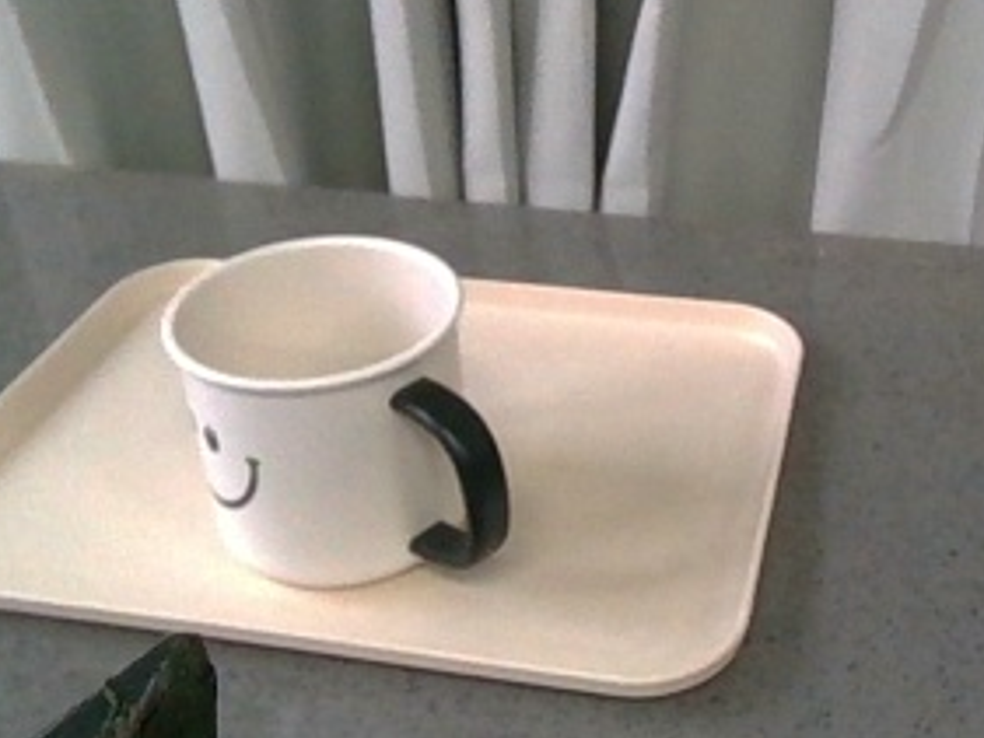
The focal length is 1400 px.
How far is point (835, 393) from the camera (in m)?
0.570
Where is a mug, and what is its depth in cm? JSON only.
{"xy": [386, 459], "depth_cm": 43.2}
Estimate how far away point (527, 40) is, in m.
0.671
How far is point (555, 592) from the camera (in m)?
0.463
